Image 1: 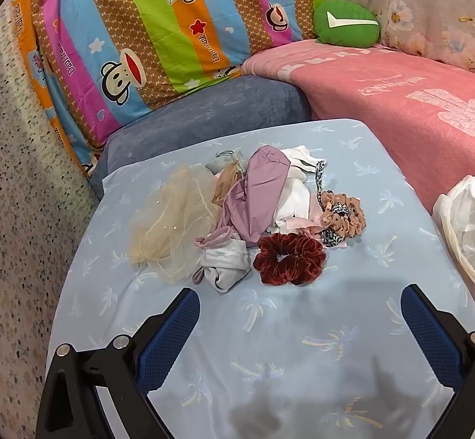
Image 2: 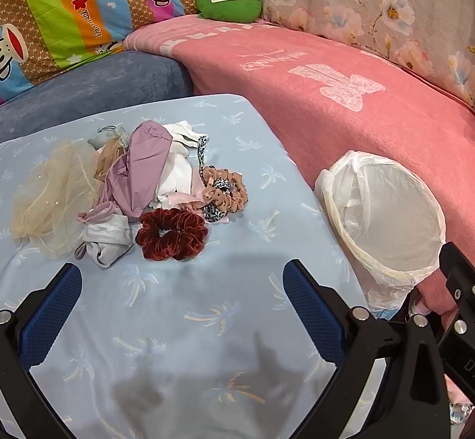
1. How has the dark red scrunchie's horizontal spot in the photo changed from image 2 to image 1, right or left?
right
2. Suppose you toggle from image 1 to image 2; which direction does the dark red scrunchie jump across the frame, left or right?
left
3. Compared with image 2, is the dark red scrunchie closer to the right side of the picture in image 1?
yes
